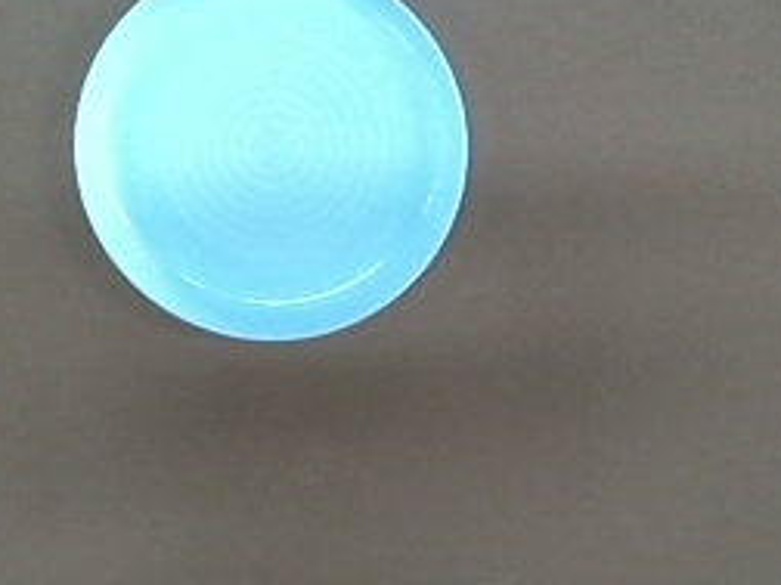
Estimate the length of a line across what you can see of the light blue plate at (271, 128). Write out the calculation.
Physical size ~ 18.5 cm
Edge pixels: (75, 147), (466, 147)
Size in pixels = 466 - 75 = 391 px
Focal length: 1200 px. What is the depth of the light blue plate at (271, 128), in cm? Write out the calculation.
Distance from the camera = focal length * physical size / size in pixels = 1200 * 18.5 / 391 = 56.8 cm
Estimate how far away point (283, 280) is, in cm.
59.4
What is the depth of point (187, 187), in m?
0.582
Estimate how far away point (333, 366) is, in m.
0.610
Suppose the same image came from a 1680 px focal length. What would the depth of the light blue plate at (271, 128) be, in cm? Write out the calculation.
Distance from the camera = focal length * physical size / size in pixels = 1680 * 18.5 / 391 = 79.5 cm
